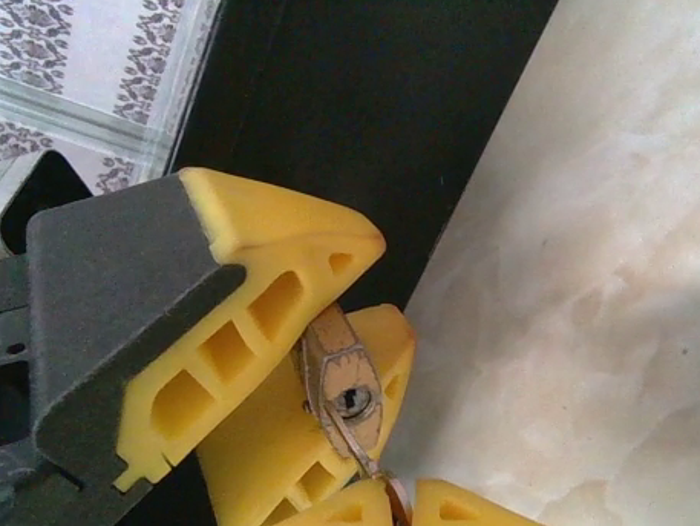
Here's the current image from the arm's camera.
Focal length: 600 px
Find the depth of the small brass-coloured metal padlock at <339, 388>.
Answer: 11.5 cm
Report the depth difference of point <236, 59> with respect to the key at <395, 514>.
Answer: 6.8 cm
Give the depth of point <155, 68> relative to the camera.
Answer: 74.6 cm
